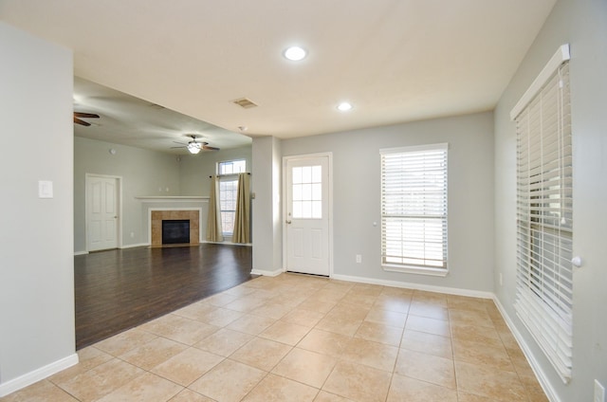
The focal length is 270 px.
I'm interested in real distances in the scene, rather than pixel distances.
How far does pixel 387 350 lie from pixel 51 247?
8.65 feet

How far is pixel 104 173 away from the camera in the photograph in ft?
22.9

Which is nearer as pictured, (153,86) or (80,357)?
(80,357)

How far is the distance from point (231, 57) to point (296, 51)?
1.64 ft

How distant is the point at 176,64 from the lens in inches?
85.9

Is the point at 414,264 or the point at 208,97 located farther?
the point at 414,264

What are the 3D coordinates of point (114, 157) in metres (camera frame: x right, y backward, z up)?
(-4.94, -7.16, 1.13)

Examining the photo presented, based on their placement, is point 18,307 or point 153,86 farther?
point 153,86

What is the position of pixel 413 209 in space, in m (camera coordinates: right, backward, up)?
(1.53, -3.79, -0.11)

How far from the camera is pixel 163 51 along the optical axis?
6.53 feet

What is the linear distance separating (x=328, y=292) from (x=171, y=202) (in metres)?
6.20

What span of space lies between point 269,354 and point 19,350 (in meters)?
1.64

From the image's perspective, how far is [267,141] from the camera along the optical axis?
15.0 feet

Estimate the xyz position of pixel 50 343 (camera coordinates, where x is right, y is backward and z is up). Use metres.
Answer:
(-1.76, -1.90, -0.99)

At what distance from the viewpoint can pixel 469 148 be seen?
3.46 meters

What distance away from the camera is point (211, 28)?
1.75 m

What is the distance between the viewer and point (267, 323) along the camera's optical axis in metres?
2.76

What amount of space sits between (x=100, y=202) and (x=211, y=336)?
6320mm

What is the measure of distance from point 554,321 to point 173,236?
27.6ft

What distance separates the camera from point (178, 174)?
29.6ft

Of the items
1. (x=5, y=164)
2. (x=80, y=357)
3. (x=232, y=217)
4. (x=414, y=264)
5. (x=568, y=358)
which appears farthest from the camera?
(x=232, y=217)

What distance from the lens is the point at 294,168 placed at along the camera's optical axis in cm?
469

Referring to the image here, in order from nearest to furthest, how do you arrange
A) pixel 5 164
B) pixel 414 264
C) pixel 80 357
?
pixel 5 164, pixel 80 357, pixel 414 264
